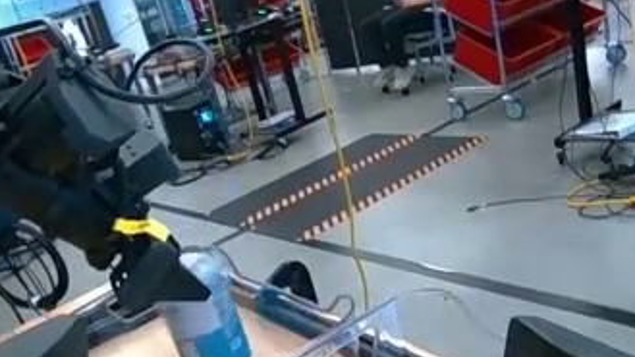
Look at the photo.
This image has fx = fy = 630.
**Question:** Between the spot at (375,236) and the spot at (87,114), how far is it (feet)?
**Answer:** 8.8 feet

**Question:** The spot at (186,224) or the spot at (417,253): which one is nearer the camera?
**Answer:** the spot at (417,253)

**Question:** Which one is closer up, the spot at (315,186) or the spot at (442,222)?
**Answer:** the spot at (442,222)

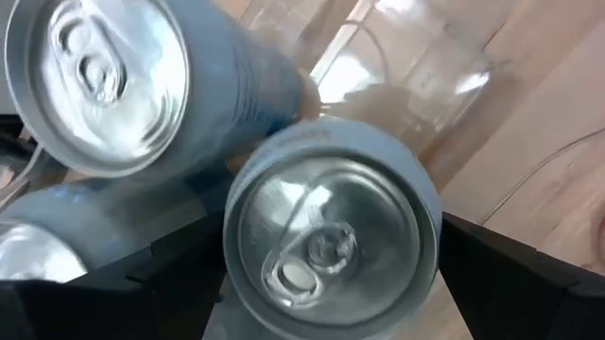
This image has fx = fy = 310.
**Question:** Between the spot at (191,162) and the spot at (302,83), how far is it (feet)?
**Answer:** 0.4 feet

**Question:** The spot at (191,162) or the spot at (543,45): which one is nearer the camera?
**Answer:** the spot at (191,162)

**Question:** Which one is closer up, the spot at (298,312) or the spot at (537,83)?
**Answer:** the spot at (298,312)

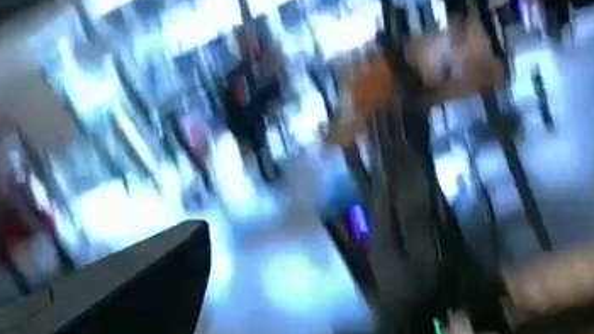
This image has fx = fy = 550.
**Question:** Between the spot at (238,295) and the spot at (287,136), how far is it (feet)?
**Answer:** 5.1 feet

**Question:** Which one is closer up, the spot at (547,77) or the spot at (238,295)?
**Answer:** the spot at (238,295)

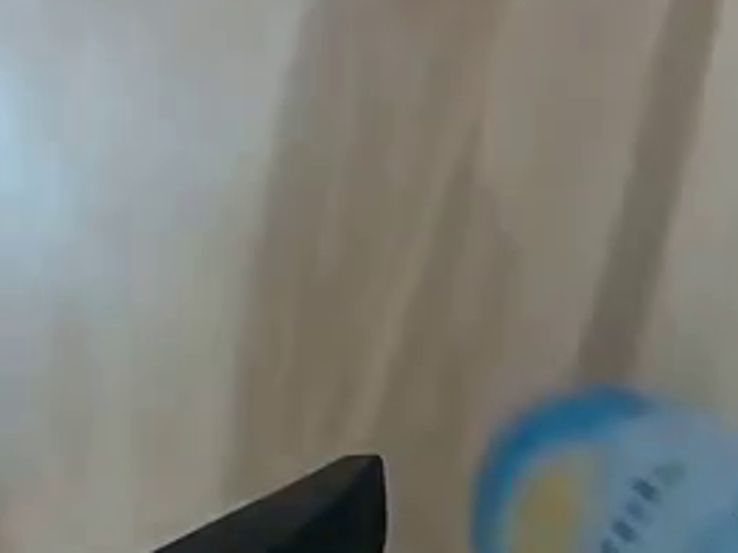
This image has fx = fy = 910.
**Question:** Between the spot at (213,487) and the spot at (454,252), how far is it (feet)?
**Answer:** 0.3 feet

